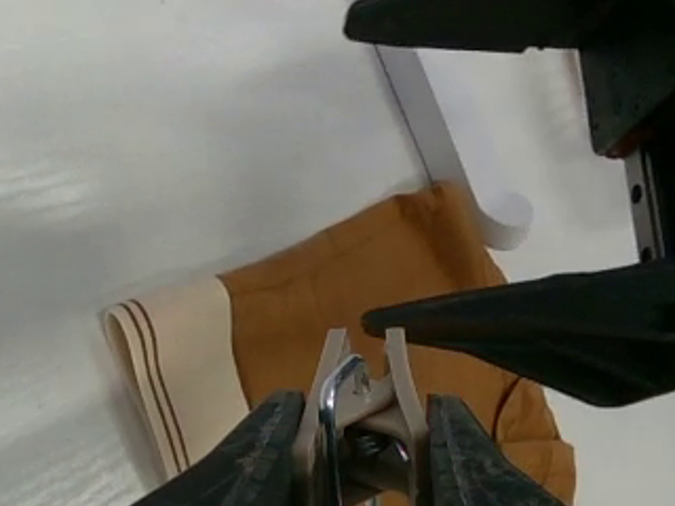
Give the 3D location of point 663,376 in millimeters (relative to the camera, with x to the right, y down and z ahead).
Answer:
(83, 31, 203)

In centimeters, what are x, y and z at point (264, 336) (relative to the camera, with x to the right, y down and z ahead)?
(-2.4, 2.8, 28.0)

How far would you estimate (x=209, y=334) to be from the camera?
0.265 m

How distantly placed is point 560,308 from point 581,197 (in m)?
0.322

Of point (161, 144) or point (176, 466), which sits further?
point (161, 144)

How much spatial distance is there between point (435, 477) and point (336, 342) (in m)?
0.065

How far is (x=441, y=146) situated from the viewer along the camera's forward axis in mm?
365

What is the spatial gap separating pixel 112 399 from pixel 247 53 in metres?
0.135

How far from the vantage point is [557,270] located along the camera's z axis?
0.455m

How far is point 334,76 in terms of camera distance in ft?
1.109

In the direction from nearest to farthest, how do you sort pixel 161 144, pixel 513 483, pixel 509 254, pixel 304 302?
1. pixel 513 483
2. pixel 161 144
3. pixel 304 302
4. pixel 509 254

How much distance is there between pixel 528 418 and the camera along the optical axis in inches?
15.55

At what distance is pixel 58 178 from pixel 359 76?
153 mm

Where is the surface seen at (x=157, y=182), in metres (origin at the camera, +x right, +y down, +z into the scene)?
(-0.055, -0.021, 0.263)

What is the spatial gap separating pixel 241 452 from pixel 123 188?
0.158 meters

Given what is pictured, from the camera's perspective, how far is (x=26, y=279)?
22.5 cm

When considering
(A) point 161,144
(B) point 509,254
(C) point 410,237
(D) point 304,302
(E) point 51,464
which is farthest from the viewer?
(B) point 509,254

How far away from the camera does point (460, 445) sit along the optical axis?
10.9 centimetres

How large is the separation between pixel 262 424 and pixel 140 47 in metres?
0.179

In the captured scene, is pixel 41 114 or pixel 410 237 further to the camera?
pixel 410 237

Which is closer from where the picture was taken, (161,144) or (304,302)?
(161,144)

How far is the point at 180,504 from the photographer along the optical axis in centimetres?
9.1

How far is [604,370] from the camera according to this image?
0.214m
